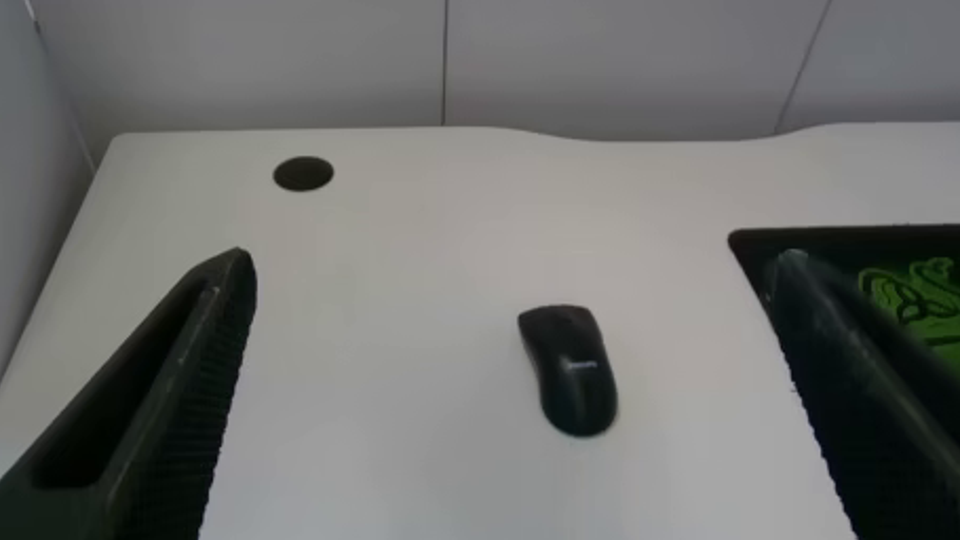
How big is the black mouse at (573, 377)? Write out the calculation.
Real span ≈ 10.2 cm
Endpoints: (552, 305), (591, 435)
Apparent span = sqrt((591 - 552)^2 + (435 - 305)^2) = 136 px
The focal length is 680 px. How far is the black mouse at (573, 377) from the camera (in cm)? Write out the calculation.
Distance = focal length * real span / apparent span = 680 * 10.2 / 136 = 51.0 cm
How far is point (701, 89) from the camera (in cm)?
77.1
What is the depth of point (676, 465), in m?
0.46
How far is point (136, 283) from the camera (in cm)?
56.0
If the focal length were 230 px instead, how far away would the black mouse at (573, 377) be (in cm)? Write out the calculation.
Distance = focal length * real span / apparent span = 230 * 10.2 / 136 = 17.2 cm
